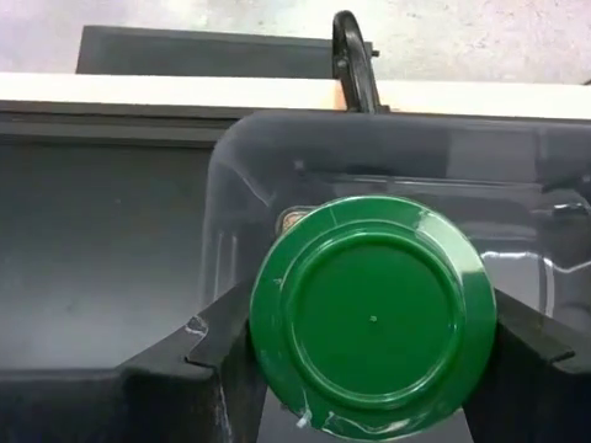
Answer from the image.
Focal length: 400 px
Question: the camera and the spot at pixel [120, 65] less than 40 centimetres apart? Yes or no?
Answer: no

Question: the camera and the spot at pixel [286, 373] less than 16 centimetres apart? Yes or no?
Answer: yes

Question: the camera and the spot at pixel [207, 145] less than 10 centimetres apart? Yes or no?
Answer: no

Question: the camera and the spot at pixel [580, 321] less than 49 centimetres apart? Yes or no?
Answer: yes

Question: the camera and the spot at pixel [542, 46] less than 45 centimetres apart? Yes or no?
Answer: no

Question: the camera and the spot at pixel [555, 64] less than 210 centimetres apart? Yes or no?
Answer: yes

